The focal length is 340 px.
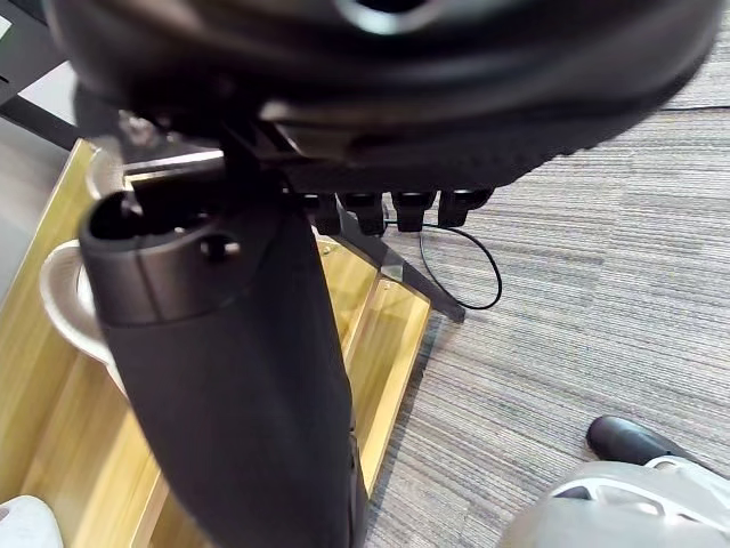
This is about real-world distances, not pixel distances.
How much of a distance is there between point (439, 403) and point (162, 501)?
0.433 metres

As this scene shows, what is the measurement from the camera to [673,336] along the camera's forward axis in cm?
46.1

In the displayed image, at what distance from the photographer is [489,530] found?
0.494m

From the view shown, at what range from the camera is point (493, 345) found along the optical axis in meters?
0.573

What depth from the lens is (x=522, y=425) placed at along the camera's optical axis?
1.689 feet

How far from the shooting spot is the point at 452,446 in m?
0.554

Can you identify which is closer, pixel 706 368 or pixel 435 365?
pixel 706 368

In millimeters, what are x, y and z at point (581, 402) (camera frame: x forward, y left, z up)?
(488, -298, -175)

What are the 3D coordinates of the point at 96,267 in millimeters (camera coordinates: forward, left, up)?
(38, 31, 1)

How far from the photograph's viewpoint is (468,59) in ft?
0.131

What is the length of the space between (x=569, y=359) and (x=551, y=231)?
214mm

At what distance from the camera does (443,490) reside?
0.542m

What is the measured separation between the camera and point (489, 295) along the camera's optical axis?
0.603m

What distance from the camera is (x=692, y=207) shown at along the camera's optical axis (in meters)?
0.494

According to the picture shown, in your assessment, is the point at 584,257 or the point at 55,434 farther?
the point at 584,257

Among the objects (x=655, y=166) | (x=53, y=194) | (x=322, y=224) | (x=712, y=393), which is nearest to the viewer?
(x=322, y=224)

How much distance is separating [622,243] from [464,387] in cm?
33.4

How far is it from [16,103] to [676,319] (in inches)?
30.59

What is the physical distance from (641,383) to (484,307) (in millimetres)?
230

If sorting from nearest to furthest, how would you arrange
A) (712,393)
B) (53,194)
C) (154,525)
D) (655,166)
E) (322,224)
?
(322,224) → (154,525) → (53,194) → (712,393) → (655,166)

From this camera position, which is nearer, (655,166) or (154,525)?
(154,525)

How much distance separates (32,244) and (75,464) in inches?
8.15

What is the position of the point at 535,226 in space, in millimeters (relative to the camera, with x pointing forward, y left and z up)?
(600, -286, 94)
